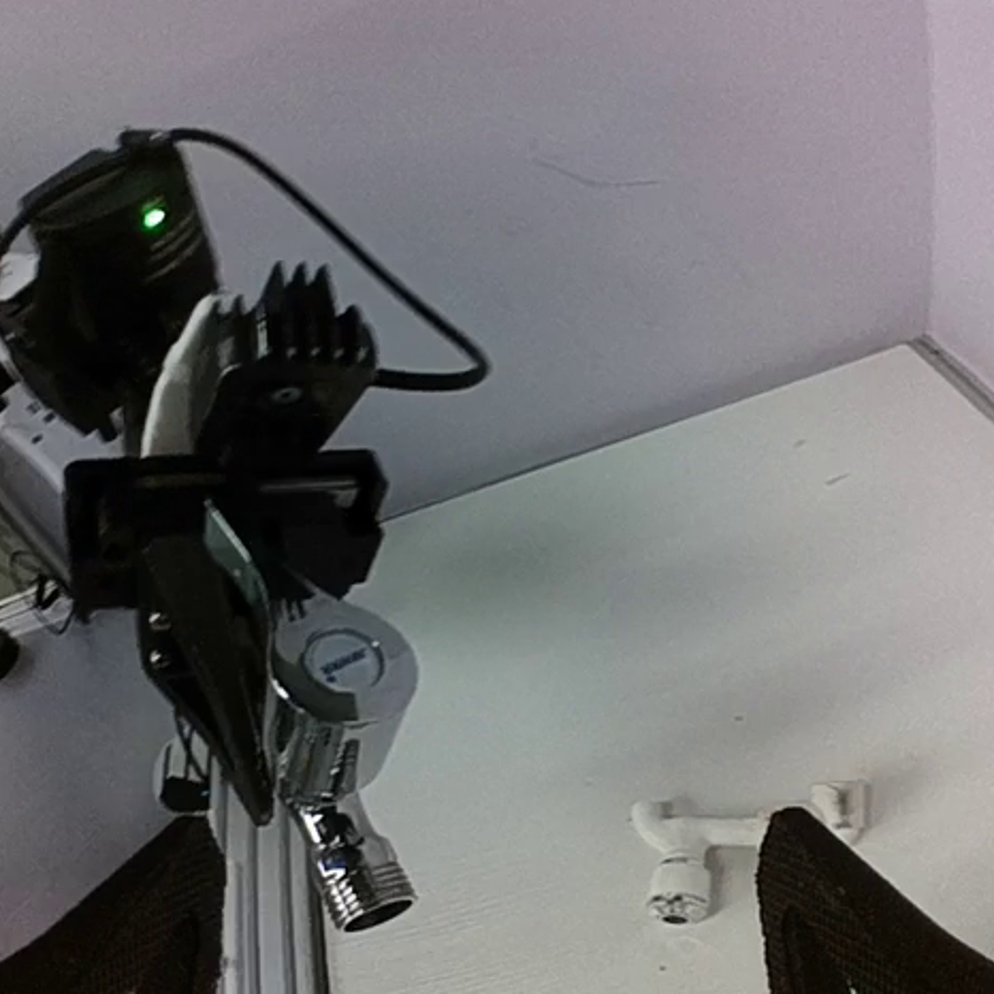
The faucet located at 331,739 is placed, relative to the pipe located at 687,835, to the left in this shot.
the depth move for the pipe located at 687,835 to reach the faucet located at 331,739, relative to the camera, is closer
